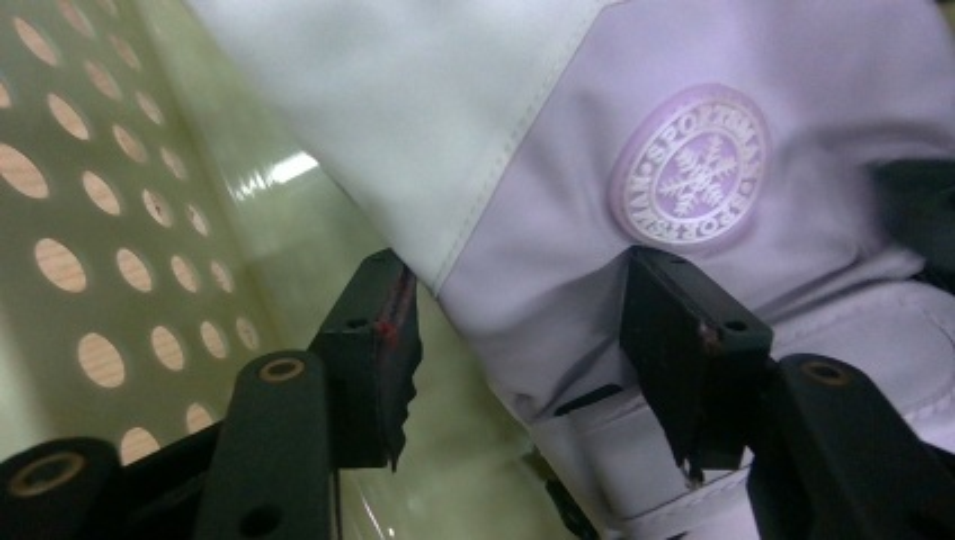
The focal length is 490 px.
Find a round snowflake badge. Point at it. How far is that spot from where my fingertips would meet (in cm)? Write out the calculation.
Where the fingertips would meet: pixel (519, 302), depth ≈ 11.4 cm
Round snowflake badge: pixel (690, 163), depth ≈ 7.9 cm
Forward = object depth − fingertip depth = 7.9 − 11.4 = -3.5 cm
Right of the fingertips ≈ 2.5 cm
Down from the fingertips ≈ -2.5 cm
Distance = √(forward² + right² + down²) = √((-3.5)² + 2.5² + (-2.5)²) = 5.0 cm
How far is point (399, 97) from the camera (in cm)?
7.2
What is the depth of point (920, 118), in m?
0.082
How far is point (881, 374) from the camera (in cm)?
9.4
